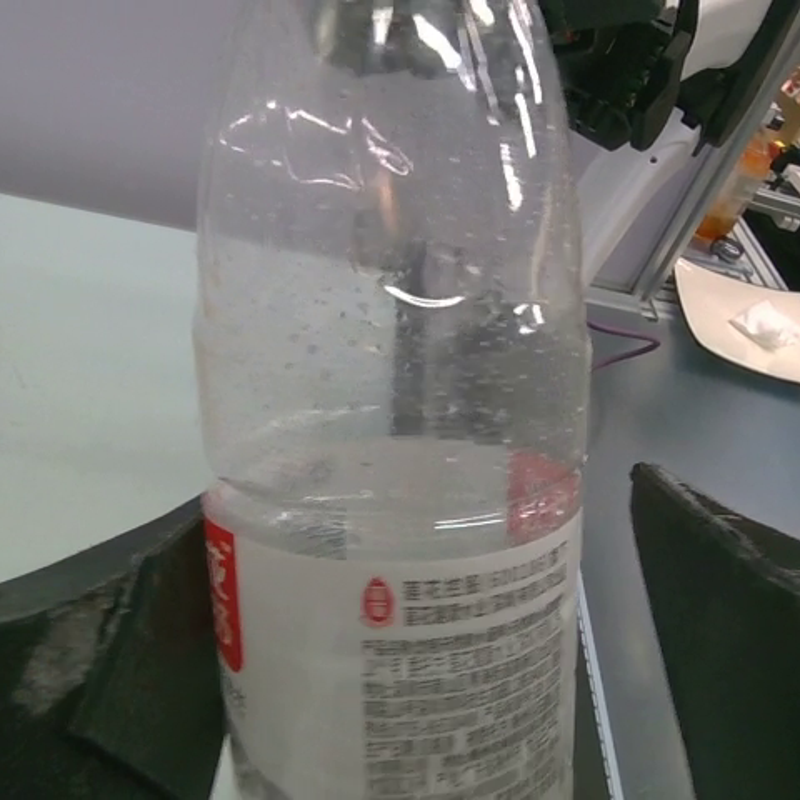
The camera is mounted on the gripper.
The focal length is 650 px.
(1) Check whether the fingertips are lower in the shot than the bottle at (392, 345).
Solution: yes
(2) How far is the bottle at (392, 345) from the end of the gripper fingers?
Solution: 70 millimetres
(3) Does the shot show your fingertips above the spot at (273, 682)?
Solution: yes
